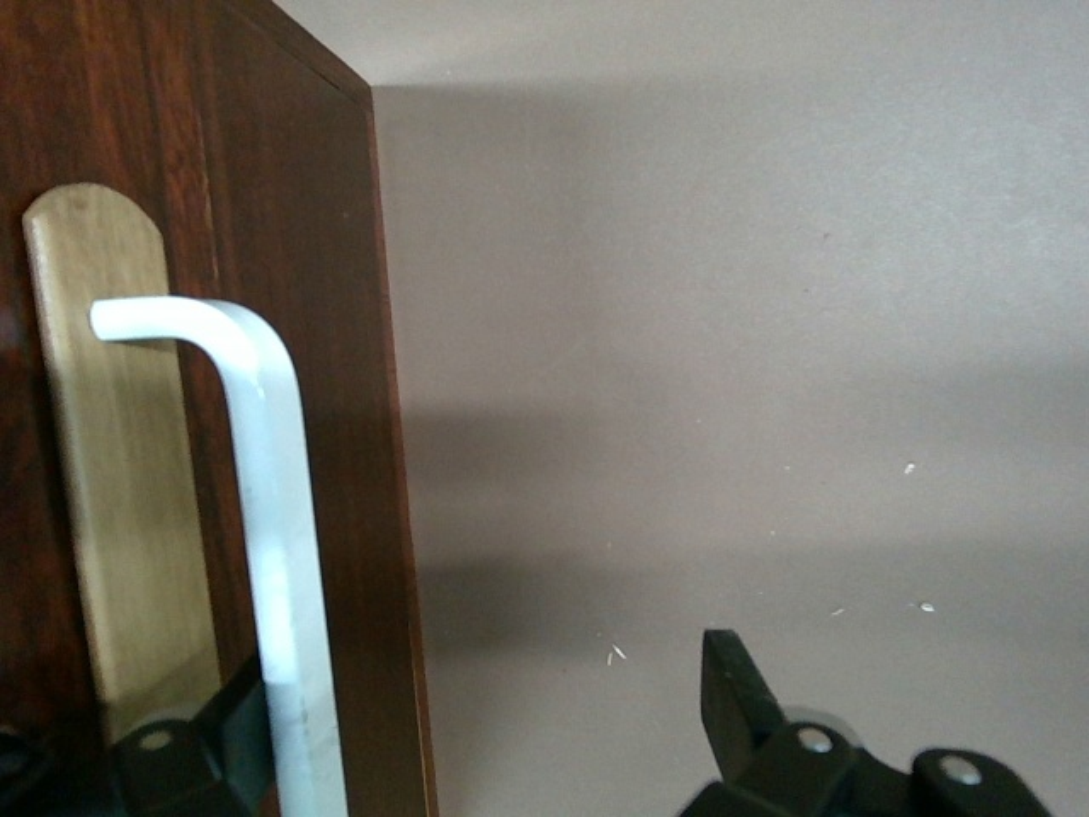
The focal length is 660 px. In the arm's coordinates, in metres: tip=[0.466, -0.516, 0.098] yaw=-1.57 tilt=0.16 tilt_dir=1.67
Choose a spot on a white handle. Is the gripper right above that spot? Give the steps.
White handle: at (250, 358)
Where the gripper would land: (567, 540)
Offset right in the picture ≈ -0.034 m
Offset up in the picture ≈ 0.078 m
Picture right, in the arm's axes = (cos(yaw), sin(yaw)) = (cos(-1.57), sin(-1.57)) = (0.001, -1.000)
Picture up, in the arm's axes = (-sin(yaw), cos(yaw)) = (1.000, 0.001)
Move = offset right · picture right + offset up · picture up = -0.034 · (0.001, -1.000) + 0.078 · (1.000, 0.001) = (0.078, 0.034) m
Target = tip + move = (0.466, -0.516) + (0.078, 0.034) = (0.544, -0.482) m
Length of the move = √(0.078² + 0.034²) = 0.085 m
Lined up (within 0.02 m)? 0.085 ≥ 0.02, so no
